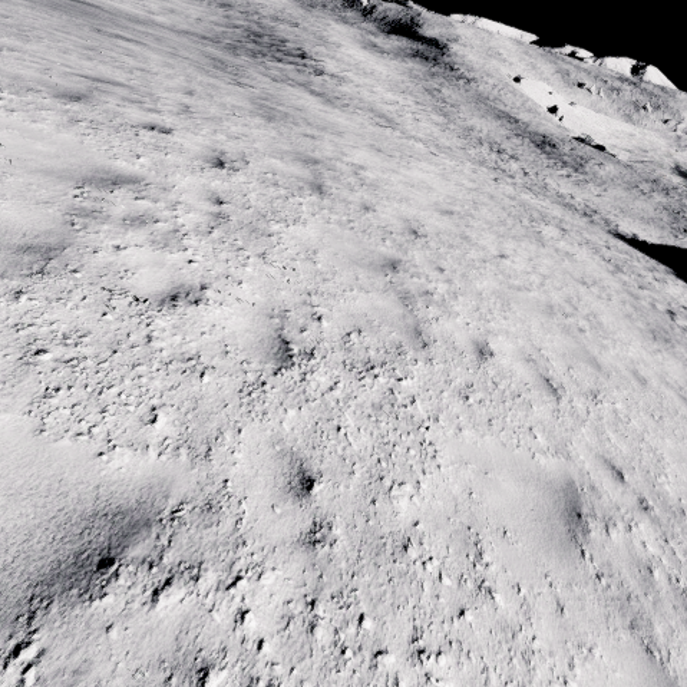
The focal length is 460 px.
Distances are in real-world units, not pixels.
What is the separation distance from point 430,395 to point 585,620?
2.17 meters

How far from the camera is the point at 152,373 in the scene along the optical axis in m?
3.35

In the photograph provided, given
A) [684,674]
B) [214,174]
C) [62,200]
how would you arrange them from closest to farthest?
[684,674] < [62,200] < [214,174]

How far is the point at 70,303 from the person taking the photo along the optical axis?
11.1ft

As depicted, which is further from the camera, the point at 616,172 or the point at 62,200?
the point at 616,172

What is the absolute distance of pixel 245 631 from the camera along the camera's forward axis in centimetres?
247

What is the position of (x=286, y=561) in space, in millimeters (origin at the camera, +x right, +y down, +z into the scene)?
(-355, 1300, 2850)

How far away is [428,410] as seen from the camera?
15.7ft

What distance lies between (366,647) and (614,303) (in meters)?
12.8

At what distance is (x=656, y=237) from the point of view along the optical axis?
3929 centimetres

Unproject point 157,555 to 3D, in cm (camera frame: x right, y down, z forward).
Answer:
(-101, 114, 250)

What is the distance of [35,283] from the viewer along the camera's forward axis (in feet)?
11.0

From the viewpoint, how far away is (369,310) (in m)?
5.80

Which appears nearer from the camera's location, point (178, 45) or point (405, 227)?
point (405, 227)

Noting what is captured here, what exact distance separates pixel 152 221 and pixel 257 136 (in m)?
5.42

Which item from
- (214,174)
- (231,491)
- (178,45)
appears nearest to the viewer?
(231,491)

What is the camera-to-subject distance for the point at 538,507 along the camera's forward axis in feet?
14.7

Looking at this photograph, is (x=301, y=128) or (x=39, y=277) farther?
(x=301, y=128)

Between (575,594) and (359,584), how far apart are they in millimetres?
1975

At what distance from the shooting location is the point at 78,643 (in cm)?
207

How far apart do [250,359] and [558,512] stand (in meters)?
3.19

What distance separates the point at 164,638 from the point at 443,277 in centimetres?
688

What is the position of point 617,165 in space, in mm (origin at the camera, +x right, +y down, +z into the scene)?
(40100, -26455, 69118)
